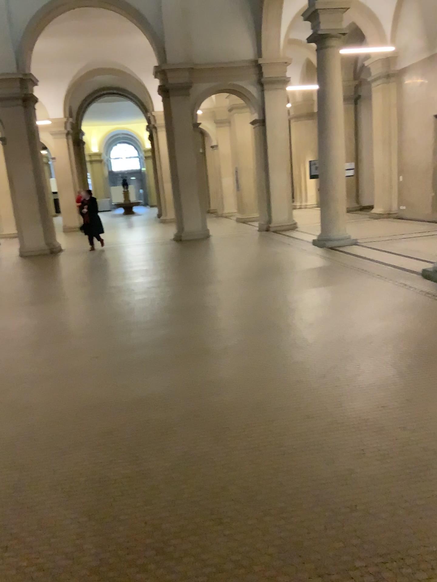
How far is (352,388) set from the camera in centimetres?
353

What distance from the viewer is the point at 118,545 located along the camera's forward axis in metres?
2.15

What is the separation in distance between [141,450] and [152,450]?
7 cm

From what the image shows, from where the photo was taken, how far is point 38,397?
381 cm

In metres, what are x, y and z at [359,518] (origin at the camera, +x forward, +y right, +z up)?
(2.19, 0.64, -1.06)

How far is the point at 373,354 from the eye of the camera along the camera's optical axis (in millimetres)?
4133

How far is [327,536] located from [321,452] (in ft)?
2.17

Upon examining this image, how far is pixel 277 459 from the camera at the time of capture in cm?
271

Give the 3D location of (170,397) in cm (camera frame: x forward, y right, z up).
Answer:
(362, -35, -85)

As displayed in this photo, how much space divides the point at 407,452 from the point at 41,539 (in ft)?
6.33

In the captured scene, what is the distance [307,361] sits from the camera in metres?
4.11

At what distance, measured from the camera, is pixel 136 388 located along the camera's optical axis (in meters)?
3.83

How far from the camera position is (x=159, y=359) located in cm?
441

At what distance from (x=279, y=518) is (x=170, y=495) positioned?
0.57 metres

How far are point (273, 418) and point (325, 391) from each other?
0.55 meters

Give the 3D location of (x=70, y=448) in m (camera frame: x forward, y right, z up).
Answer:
(3.03, -0.92, -1.02)

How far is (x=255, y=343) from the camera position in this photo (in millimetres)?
4637
